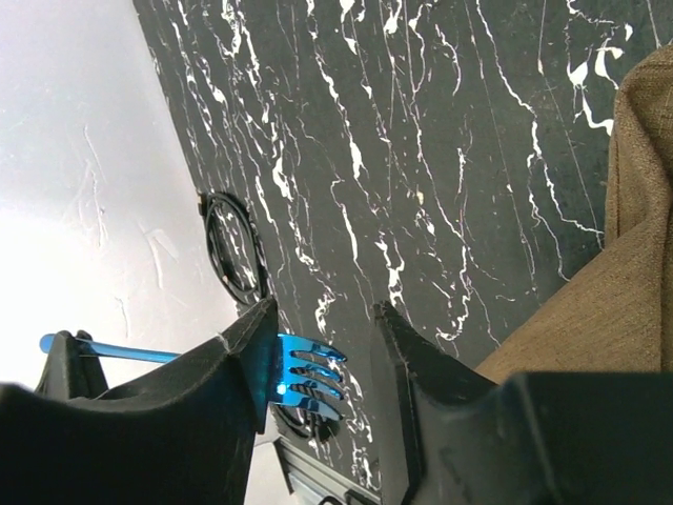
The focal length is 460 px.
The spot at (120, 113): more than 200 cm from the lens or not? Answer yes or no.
no
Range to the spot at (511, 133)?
about 23.9 cm
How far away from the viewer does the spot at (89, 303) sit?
about 59.2 cm
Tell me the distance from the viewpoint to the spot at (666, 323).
about 18.1 cm
